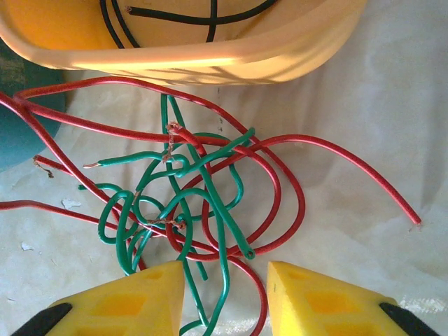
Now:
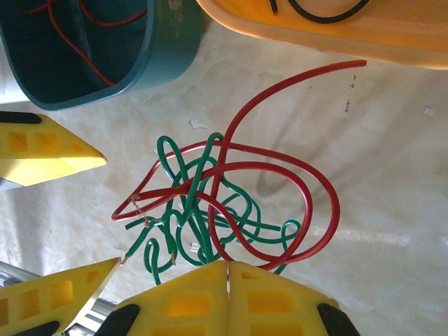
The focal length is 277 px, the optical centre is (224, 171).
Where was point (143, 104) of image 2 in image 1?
[9, 190]
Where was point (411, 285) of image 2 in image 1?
out of view
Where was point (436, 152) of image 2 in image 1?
[322, 185]
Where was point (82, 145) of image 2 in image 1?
out of view
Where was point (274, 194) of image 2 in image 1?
hidden
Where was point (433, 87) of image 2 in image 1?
[297, 116]
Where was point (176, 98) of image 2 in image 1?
[46, 176]
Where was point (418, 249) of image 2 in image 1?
hidden
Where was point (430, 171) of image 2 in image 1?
[323, 208]
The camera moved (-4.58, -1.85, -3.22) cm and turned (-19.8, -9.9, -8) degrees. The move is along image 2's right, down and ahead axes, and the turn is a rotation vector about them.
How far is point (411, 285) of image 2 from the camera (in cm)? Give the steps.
In image 1: out of view, so can't triangulate
Depth ≈ 17.0 cm
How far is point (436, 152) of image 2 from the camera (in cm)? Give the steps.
In image 1: (322, 185)
Lens distortion: small
With the camera's turn undone = (322, 185) rotated by (19.8, 9.9, 8) degrees = (389, 103)
Parallax in y = 103 - 152 = -49 px
Pixels from centre = 103 - 171 = -68 px
Depth = (focal length · move down - pixels from centre · move ahead) / parallax = (277 · (-1.85) - (-68) · (-3.22)) / (-49) = (-512.45 - 218.96) / (-49) = -731.41 / (-49) = 14.9 cm
